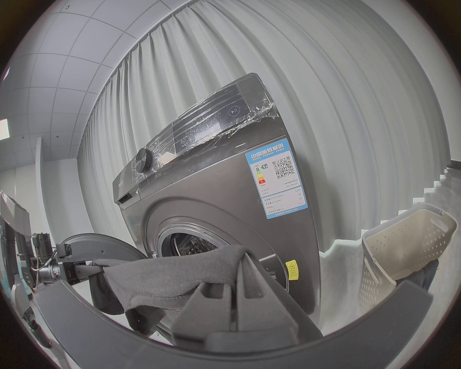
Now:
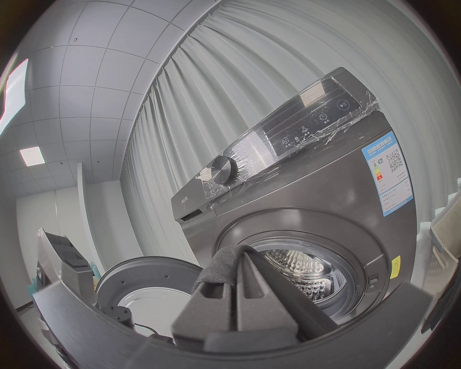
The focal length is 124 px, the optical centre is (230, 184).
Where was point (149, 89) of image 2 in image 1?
[120, 63]
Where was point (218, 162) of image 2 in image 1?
[140, 153]
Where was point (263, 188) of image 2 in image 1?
[167, 179]
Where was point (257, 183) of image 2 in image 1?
[164, 174]
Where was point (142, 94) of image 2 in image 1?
[112, 68]
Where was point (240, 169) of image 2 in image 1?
[153, 160]
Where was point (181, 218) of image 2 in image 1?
[119, 201]
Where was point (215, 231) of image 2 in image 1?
[141, 213]
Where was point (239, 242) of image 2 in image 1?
[158, 225]
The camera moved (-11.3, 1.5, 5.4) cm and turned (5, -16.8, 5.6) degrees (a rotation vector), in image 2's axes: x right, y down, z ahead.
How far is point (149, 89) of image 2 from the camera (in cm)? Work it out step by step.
Same point in image 1: (120, 63)
Lens distortion: too large to triangulate
Depth ≈ 156.3 cm
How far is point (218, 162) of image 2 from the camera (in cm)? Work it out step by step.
Same point in image 1: (140, 153)
Lens distortion: too large to triangulate
Depth ≈ 25.9 cm
